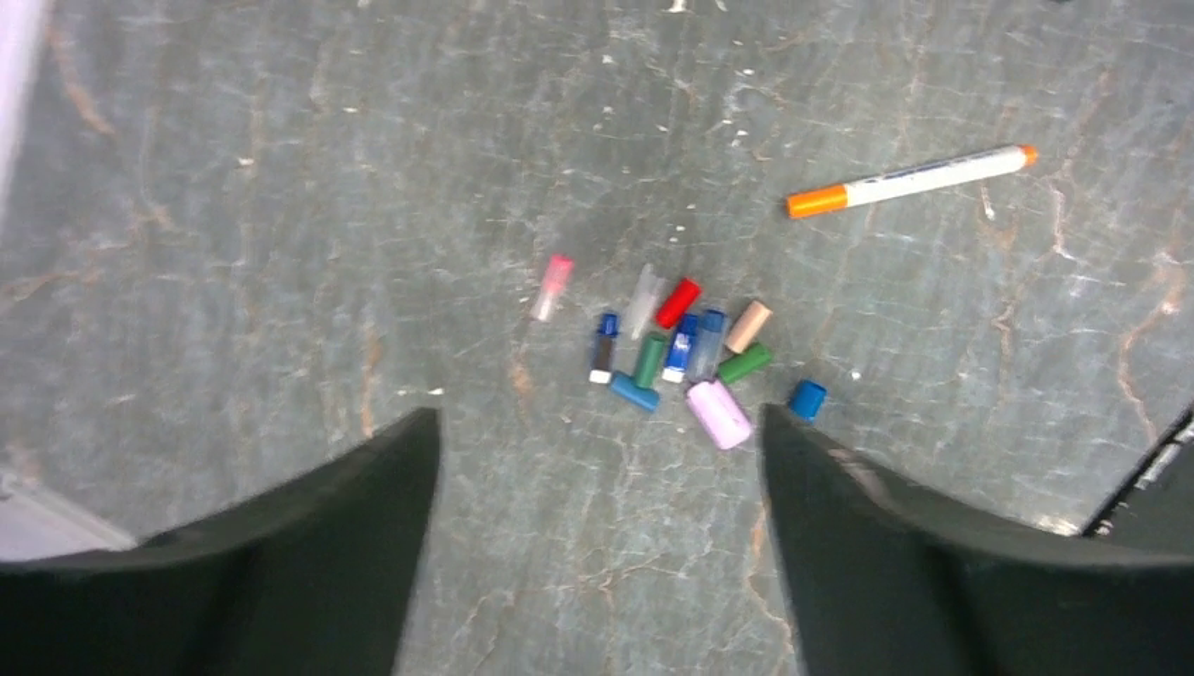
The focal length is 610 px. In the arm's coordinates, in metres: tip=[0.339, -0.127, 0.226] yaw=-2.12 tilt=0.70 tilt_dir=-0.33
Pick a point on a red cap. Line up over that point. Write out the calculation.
Red cap: at (686, 292)
Where the gripper would land: (666, 299)
Gap right in the picture ≈ 0.011 m
Gap up in the picture ≈ 0.005 m
Picture right, in the arm's axes = (cos(yaw), sin(yaw)) = (cos(-2.12), sin(-2.12)) = (-0.522, -0.853)
Picture up, in the arm's axes = (-sin(yaw), cos(yaw)) = (0.853, -0.522)
Move = gap right · picture right + gap up · picture up = 0.011 · (-0.522, -0.853) + 0.005 · (0.853, -0.522) = (-0.001, -0.012) m
Target = tip + move = (0.339, -0.127) + (-0.001, -0.012) = (0.338, -0.139) m
Length of the move = √((-0.001)² + (-0.012)²) = 0.012 m
Lined up already (within 0.02 m)? 0.012 < 0.02, so yes
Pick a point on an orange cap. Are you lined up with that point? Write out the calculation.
Orange cap: at (822, 200)
Where the gripper would land: (666, 299)
Gap right in the picture ≈ 0.083 m
Gap up in the picture ≈ 0.056 m
Picture right, in the arm's axes = (cos(yaw), sin(yaw)) = (cos(-2.12), sin(-2.12)) = (-0.522, -0.853)
Picture up, in the arm's axes = (-sin(yaw), cos(yaw)) = (0.853, -0.522)
Move = gap right · picture right + gap up · picture up = 0.083 · (-0.522, -0.853) + 0.056 · (0.853, -0.522) = (0.004, -0.100) m
Target = tip + move = (0.339, -0.127) + (0.004, -0.100) = (0.343, -0.227) m
Length of the move = √(0.004² + (-0.100)²) = 0.100 m
Lined up (within 0.02 m)? 0.100 ≥ 0.02, so no
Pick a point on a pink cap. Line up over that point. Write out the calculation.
Pink cap: at (714, 407)
Where the gripper would land: (666, 299)
Gap right in the picture ≈ 0.030 m
Gap up in the picture ≈ -0.060 m
Picture right, in the arm's axes = (cos(yaw), sin(yaw)) = (cos(-2.12), sin(-2.12)) = (-0.522, -0.853)
Picture up, in the arm's axes = (-sin(yaw), cos(yaw)) = (0.853, -0.522)
Move = gap right · picture right + gap up · picture up = 0.030 · (-0.522, -0.853) + (-0.060) · (0.853, -0.522) = (-0.067, 0.006) m
Target = tip + move = (0.339, -0.127) + (-0.067, 0.006) = (0.272, -0.121) m
Length of the move = √((-0.067)² + 0.006²) = 0.067 m
Lined up already (within 0.02 m)? 0.067 ≥ 0.02, so no
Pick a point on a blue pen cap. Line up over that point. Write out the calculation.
Blue pen cap: at (810, 393)
Where the gripper would land: (666, 299)
Gap right in the picture ≈ 0.083 m
Gap up in the picture ≈ -0.051 m
Picture right, in the arm's axes = (cos(yaw), sin(yaw)) = (cos(-2.12), sin(-2.12)) = (-0.522, -0.853)
Picture up, in the arm's axes = (-sin(yaw), cos(yaw)) = (0.853, -0.522)
Move = gap right · picture right + gap up · picture up = 0.083 · (-0.522, -0.853) + (-0.051) · (0.853, -0.522) = (-0.087, -0.044) m
Target = tip + move = (0.339, -0.127) + (-0.087, -0.044) = (0.252, -0.171) m
Length of the move = √((-0.087)² + (-0.044)²) = 0.097 m
Lined up already (within 0.02 m)? 0.097 ≥ 0.02, so no
